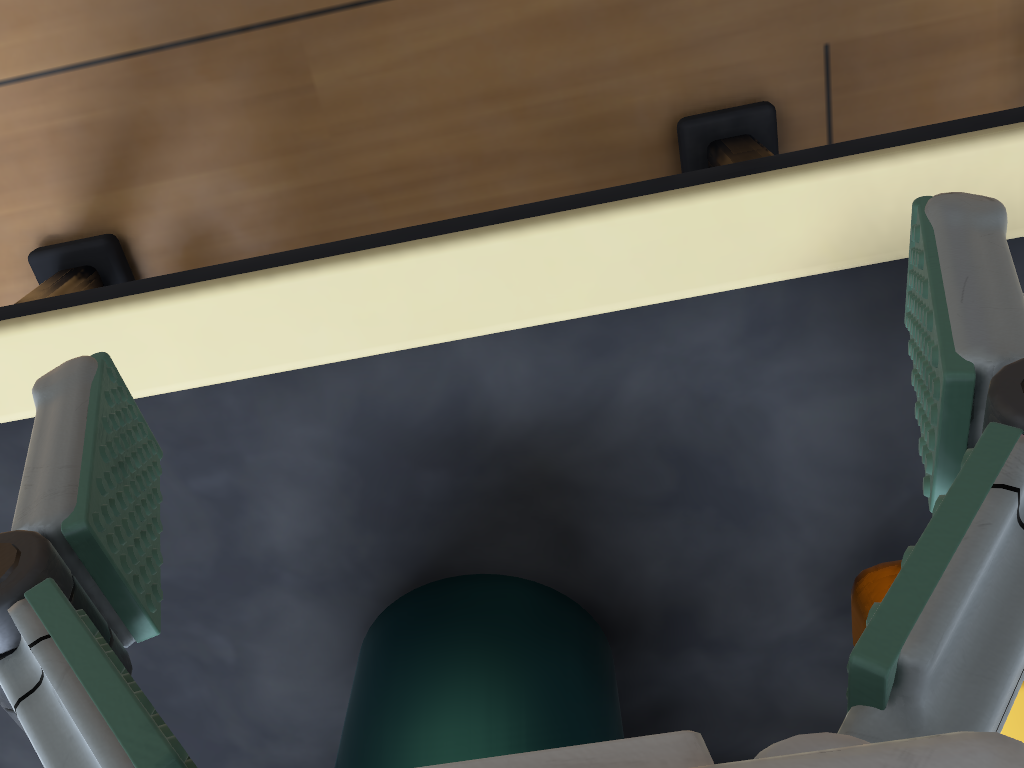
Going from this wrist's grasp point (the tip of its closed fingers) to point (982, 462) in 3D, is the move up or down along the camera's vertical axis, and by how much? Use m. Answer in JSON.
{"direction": "down", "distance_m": 0.017}

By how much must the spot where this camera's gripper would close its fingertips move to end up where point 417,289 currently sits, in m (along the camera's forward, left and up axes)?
(0.078, 0.024, 0.016)

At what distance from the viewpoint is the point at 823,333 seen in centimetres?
25.0

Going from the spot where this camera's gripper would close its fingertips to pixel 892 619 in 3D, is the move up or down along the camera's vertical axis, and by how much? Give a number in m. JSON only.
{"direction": "down", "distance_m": 0.031}

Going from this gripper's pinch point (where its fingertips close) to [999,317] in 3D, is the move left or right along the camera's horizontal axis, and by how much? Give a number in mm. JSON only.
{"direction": "right", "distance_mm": 64}

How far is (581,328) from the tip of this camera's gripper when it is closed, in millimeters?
94

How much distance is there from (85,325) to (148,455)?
10.1cm

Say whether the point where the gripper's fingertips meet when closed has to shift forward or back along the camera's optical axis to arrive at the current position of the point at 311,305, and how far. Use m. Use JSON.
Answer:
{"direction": "forward", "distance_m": 0.080}

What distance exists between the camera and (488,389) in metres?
0.259

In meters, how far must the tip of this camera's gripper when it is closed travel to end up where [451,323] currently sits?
0.084

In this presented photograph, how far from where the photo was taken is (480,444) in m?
0.267

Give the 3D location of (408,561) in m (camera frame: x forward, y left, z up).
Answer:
(0.288, 0.034, -0.058)

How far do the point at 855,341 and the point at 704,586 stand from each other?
3.75 inches

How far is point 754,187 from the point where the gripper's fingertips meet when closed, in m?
0.099

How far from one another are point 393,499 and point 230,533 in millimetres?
55

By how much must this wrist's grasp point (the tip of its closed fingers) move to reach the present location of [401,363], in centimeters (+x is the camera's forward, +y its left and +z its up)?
(9.7, 3.1, -0.3)

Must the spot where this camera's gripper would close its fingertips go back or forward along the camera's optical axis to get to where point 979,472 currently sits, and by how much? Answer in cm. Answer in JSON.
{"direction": "back", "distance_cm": 6.5}

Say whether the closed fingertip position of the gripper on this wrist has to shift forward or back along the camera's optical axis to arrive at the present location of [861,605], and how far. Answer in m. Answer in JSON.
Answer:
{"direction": "forward", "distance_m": 0.033}

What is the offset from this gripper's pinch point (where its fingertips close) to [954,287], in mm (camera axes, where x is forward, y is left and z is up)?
(-38, -61, 4)

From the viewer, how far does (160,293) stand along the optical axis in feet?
0.786
